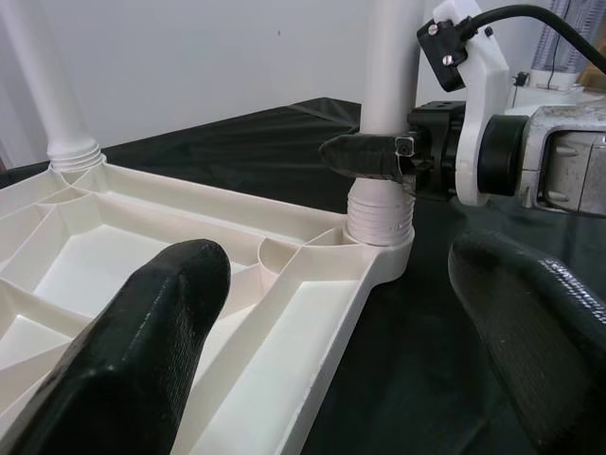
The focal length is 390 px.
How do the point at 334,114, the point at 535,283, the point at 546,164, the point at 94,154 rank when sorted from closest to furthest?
the point at 535,283, the point at 546,164, the point at 94,154, the point at 334,114

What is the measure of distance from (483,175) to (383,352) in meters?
0.127

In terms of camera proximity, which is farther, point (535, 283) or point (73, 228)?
point (73, 228)

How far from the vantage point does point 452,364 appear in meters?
0.246

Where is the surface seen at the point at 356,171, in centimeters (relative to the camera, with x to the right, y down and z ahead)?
(3.5, -3.9, 27.2)

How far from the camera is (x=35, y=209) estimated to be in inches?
13.75

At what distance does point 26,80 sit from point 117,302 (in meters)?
0.380

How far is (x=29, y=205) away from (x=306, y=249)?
27.0 cm

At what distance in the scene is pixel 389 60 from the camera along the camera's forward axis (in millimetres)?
249

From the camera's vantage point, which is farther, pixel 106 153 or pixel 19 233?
pixel 106 153

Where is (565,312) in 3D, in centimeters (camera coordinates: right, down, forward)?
(4.3, 1.4, 6.4)

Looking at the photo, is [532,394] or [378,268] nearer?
[532,394]

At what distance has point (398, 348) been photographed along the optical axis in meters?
0.256

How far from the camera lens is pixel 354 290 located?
0.261 meters

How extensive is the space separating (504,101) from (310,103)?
2.032 feet

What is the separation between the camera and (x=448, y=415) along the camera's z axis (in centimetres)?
21.5

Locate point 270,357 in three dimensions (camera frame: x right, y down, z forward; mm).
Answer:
(-21, 78, 232)

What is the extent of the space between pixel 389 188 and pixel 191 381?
0.223 meters

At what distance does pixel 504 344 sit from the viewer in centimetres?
7.9

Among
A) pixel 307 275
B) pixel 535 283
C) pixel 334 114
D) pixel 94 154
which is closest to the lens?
pixel 535 283

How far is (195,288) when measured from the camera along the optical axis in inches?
3.18

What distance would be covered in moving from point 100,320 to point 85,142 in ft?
1.307

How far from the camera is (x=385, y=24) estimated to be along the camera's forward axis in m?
0.242
